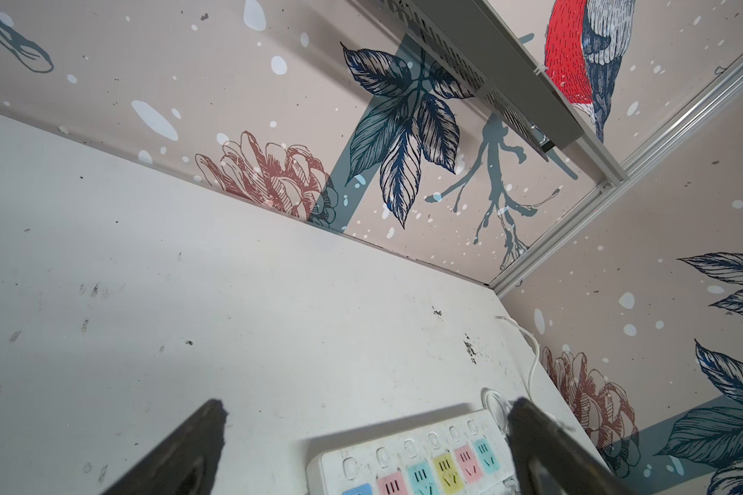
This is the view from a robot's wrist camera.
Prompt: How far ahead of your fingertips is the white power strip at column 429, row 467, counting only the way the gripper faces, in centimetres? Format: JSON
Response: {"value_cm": 12.4}

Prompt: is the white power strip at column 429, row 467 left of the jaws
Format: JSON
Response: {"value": false}

